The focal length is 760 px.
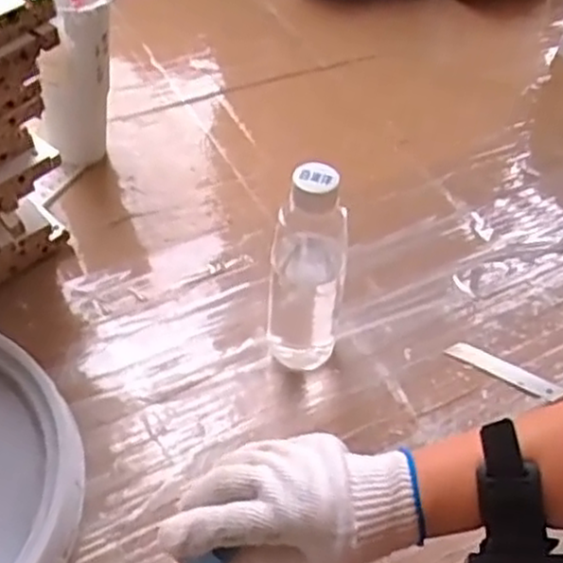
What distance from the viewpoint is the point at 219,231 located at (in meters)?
0.763

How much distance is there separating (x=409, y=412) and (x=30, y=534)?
29.7 cm

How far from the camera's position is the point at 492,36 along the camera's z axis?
1.079 metres

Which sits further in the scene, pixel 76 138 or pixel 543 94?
pixel 543 94

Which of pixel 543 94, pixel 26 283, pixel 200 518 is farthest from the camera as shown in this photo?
pixel 543 94

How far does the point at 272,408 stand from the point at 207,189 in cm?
27.7

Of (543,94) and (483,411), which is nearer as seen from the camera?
(483,411)

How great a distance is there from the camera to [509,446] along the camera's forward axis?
45.6 cm

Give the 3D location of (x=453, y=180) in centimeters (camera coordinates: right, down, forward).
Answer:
(18.9, -11.1, 82.3)

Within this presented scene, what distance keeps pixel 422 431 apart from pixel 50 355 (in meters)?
0.314

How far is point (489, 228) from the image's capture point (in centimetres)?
77.3

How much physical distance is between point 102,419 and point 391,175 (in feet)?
1.344

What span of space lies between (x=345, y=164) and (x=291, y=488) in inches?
17.37

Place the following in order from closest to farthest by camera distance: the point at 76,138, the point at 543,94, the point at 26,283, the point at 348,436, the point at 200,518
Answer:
the point at 200,518, the point at 348,436, the point at 26,283, the point at 76,138, the point at 543,94

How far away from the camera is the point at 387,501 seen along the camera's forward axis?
45.7 cm

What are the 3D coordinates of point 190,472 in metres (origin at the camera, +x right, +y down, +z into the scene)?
(-0.068, 0.144, 0.573)

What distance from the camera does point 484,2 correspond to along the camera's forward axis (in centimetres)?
110.2

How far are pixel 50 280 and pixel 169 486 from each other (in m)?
0.247

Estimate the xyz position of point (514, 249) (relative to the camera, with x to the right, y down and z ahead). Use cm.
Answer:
(23.4, -3.2, 75.2)

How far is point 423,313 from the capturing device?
2.268 feet

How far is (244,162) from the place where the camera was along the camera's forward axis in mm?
839

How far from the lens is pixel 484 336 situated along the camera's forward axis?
673 millimetres

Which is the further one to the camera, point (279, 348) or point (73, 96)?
point (73, 96)
